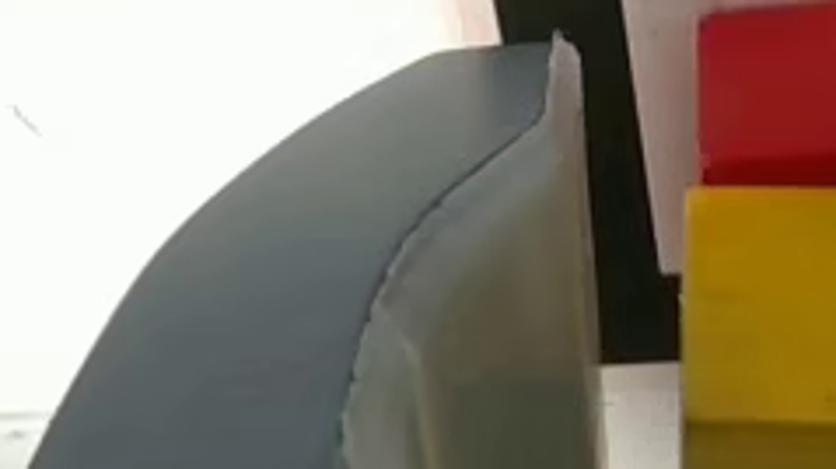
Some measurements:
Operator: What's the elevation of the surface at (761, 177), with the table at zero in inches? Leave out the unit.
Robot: 1.5
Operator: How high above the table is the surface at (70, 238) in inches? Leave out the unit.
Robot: 0.0
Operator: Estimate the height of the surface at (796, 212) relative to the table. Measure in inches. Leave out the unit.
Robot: 1.8
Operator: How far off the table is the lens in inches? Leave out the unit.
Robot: 6.9
